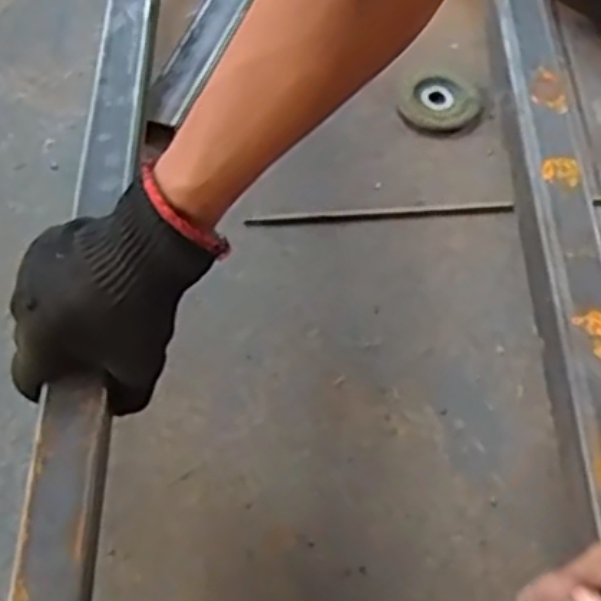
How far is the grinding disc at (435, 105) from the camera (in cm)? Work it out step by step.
Edges: (398, 105), (483, 105)
Real size ≈ 7.4 cm
Size in the image = 483 - 398 = 85 px
Focal length ≈ 870 px
Depth = focal length · real size / size in the image = 870 · 7.4 / 85 = 75.7 cm
